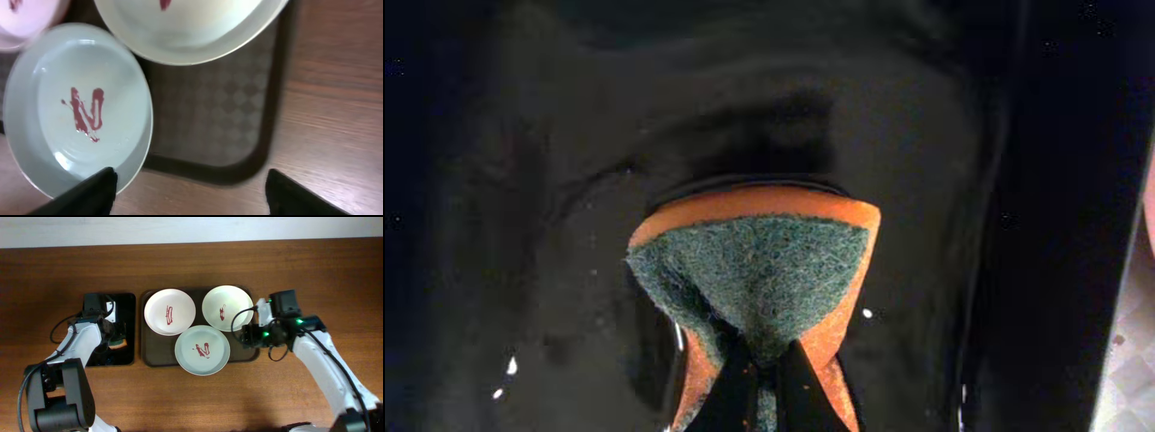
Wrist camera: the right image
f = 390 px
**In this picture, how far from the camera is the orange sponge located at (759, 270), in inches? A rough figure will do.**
3 in

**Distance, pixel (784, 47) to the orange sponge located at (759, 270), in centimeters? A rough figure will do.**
6 cm

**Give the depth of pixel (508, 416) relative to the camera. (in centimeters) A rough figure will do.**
12 cm

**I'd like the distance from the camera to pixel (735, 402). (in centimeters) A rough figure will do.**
6 cm

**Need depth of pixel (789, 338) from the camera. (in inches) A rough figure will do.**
3 in

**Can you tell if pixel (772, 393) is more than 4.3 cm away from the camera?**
Yes

